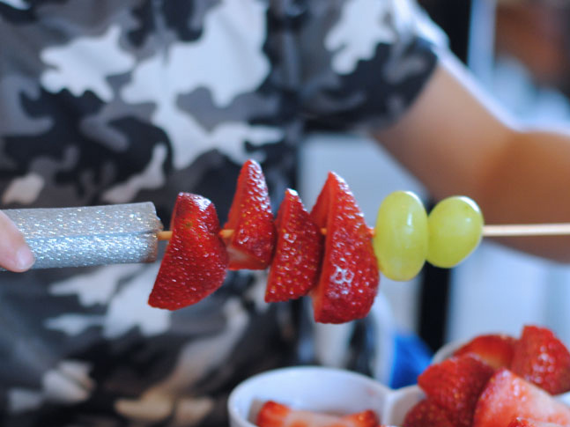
Query: Range to the wooden skewer (cm)?
Result: 40.6
Query: Before I go further, how long is the green grape at pixel x=401, y=236 (cm)?
Result: 2.7
Query: How long is the sliced strawberry at pixel x=344, y=261 please (cm)?
Result: 4.2
Query: How wide do my fingers need to spread to hold the green grape at pixel x=401, y=236 (cm)?
Result: 1.7
Query: The sliced strawberry at pixel x=344, y=261 to the white bowl at pixel x=569, y=397, how far (cm)?
Result: 8.6
